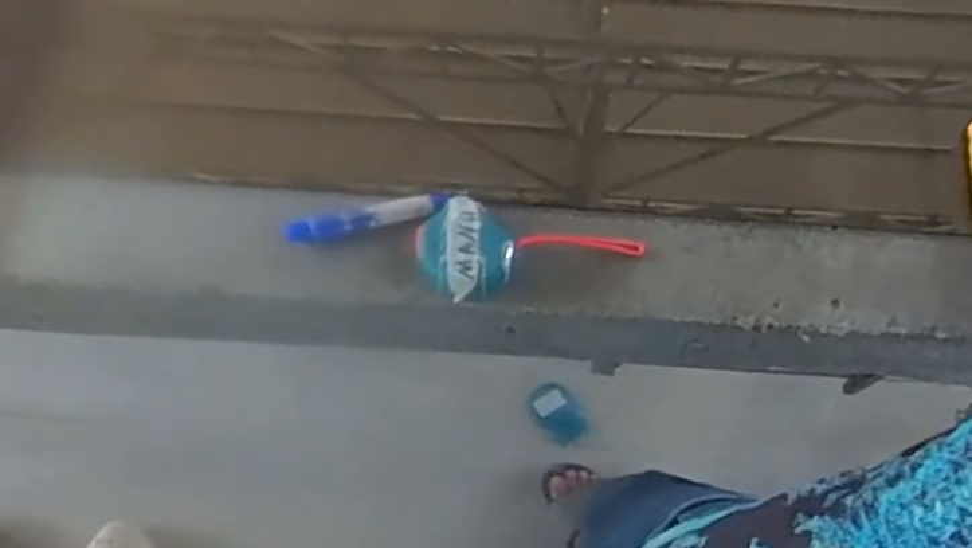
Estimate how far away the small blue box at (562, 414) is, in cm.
150.0
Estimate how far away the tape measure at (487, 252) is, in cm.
71.3
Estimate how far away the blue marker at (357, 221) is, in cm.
72.9
